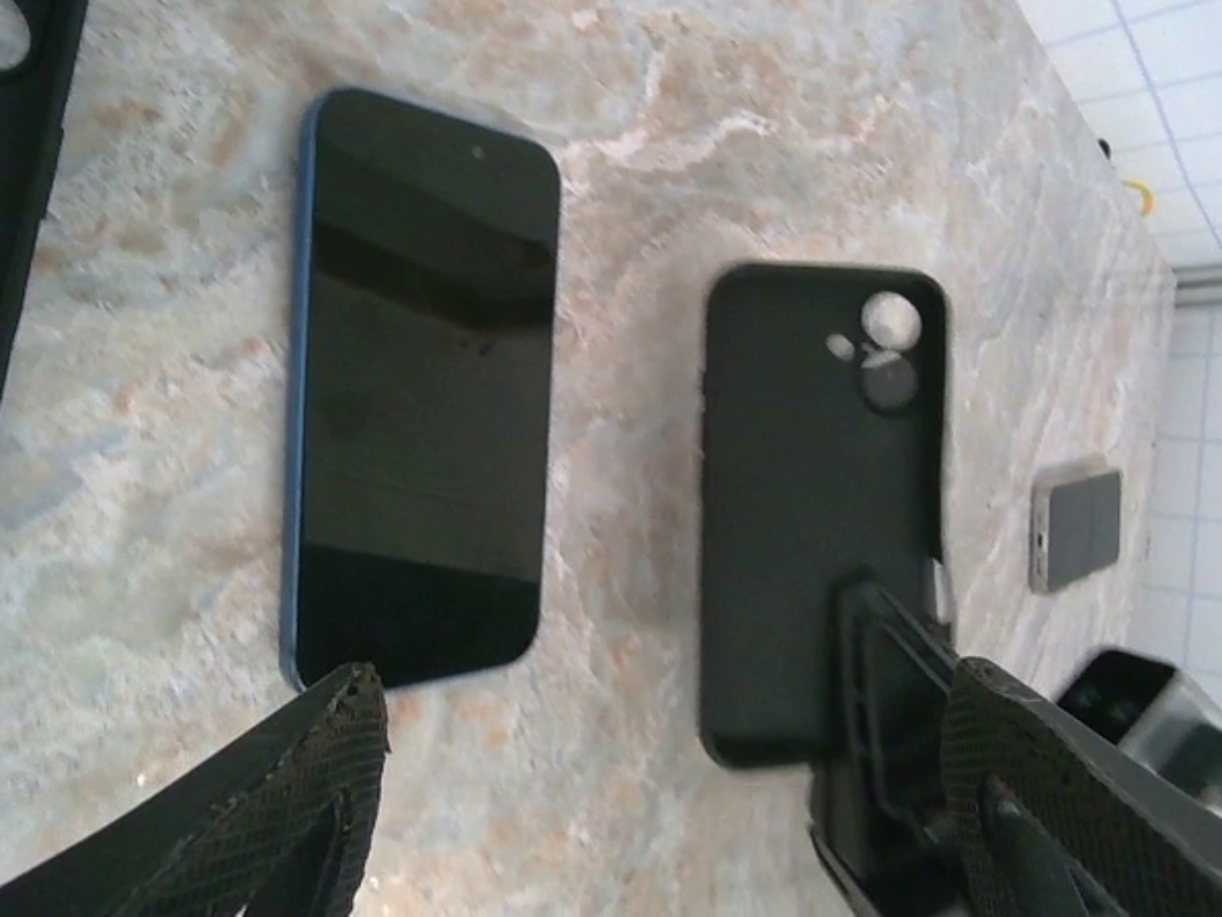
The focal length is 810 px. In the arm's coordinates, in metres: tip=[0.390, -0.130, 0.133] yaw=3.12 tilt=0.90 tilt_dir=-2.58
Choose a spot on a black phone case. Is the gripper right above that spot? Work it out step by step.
Black phone case: at (817, 481)
Where the gripper would land: (261, 560)
Gap right in the picture ~ 0.138 m
Gap up in the picture ~ 0.012 m
Picture right, in the arm's axes = (cos(yaw), sin(yaw)) = (cos(3.12), sin(3.12)) = (-1.000, 0.022)
Picture up, in the arm's axes = (-sin(yaw), cos(yaw)) = (-0.022, -1.000)
Move = gap right * picture right + gap up * picture up = 0.138 * (-1.000, 0.022) + 0.012 * (-0.022, -1.000) = (-0.138, -0.009) m
Target = tip + move = (0.390, -0.130) + (-0.138, -0.009) = (0.252, -0.139) m
Distance to move = sqrt((-0.138)**2 + (-0.009)**2) = 0.138 m
Lined up (within 0.02 m)? 0.138 >= 0.02, so no
